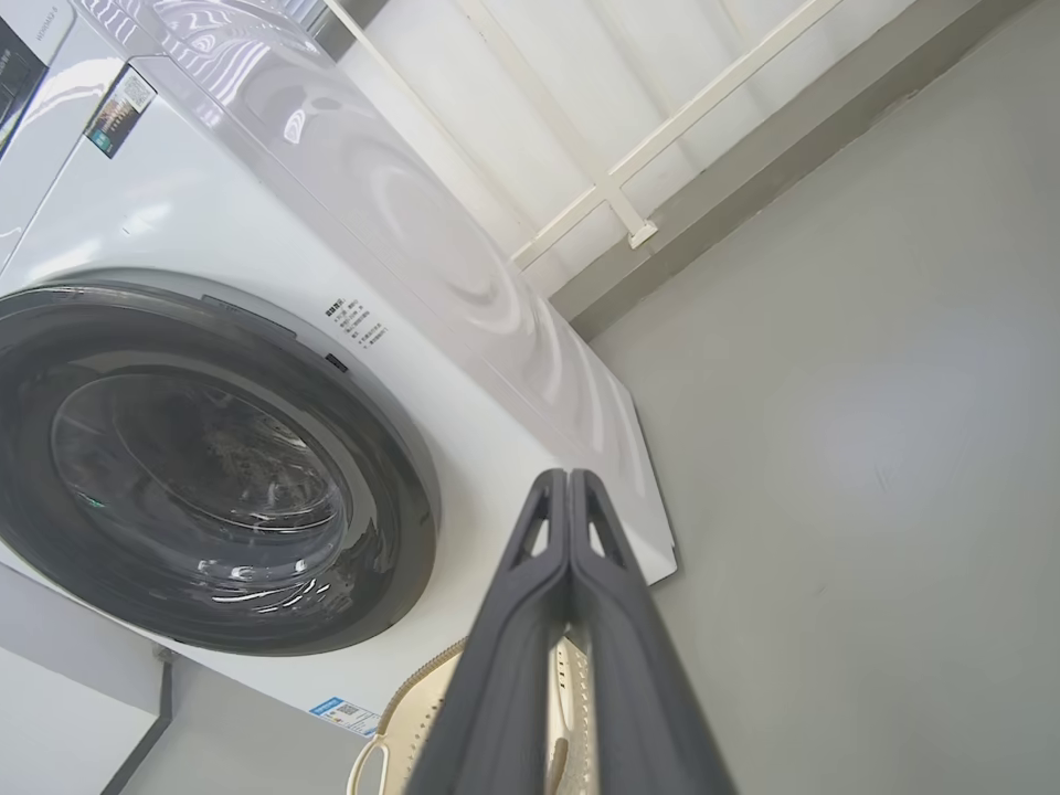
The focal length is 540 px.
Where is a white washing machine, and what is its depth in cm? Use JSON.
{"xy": [225, 388], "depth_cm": 44.9}
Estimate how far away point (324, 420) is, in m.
0.448
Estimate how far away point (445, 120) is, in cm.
109.7
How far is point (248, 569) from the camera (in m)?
0.628
